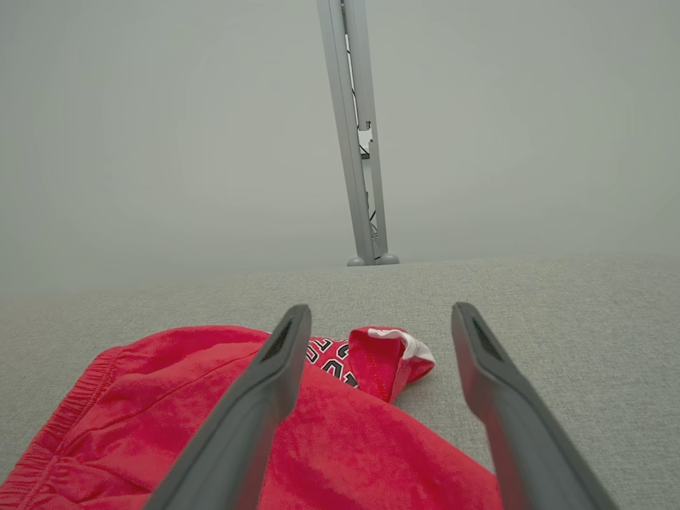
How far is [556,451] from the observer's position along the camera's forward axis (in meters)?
0.06

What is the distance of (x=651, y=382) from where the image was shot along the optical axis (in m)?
0.21

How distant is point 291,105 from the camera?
25.25 inches

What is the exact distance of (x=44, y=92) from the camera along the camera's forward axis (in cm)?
69.4

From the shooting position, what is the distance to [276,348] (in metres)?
0.09

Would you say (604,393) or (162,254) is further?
(162,254)

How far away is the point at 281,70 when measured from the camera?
2.030 ft

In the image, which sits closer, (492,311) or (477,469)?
(477,469)

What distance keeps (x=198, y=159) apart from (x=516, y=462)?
0.75 m

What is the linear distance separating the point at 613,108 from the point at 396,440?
2.176 feet

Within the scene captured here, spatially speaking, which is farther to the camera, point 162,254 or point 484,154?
point 162,254

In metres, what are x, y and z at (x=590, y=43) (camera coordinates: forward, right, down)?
(0.519, 0.385, -0.328)

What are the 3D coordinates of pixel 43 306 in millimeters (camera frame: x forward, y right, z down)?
(488, -390, 69)

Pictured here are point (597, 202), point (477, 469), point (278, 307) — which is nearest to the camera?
point (477, 469)

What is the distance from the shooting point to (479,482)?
0.14 metres

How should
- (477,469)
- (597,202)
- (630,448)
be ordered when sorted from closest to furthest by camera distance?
(477,469)
(630,448)
(597,202)

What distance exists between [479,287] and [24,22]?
85.0cm

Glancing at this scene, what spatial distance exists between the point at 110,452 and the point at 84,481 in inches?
0.78

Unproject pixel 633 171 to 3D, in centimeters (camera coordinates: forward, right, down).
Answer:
(58.2, 52.3, -15.3)

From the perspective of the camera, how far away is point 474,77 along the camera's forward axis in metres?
0.57

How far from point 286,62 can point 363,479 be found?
2.061 feet

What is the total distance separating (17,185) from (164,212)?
1.048ft

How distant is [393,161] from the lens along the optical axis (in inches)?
26.03
